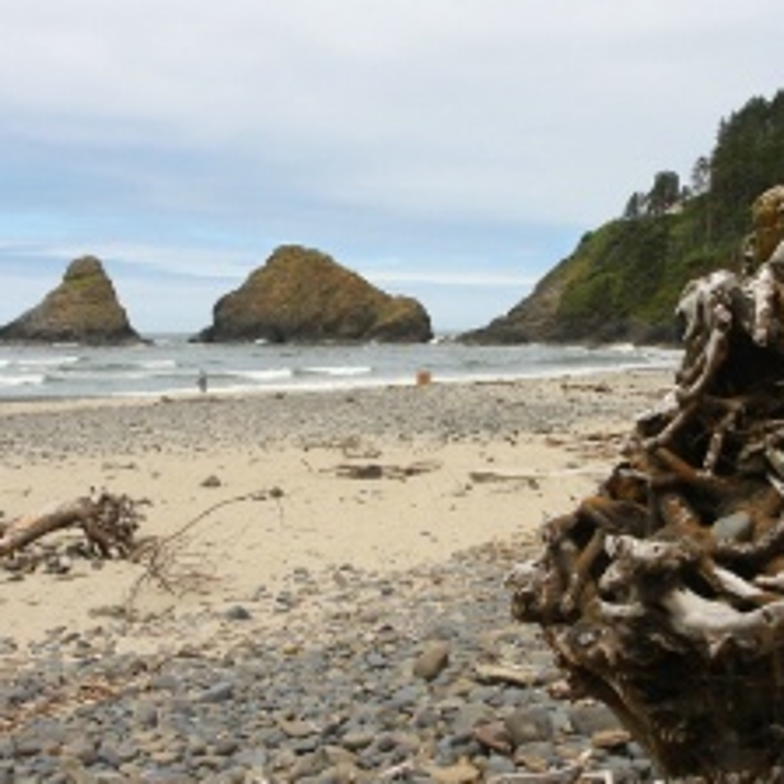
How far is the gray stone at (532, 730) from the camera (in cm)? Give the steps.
Edges: (506, 730), (552, 721)
Actual span ≈ 22.2 cm
Apparent span = sqrt((552 - 506)^2 + (730 - 721)^2) = 47 px
Focal length ≈ 1060 px
Depth = focal length * actual span / apparent span = 1060 * 22.2 / 47 = 500.7 cm
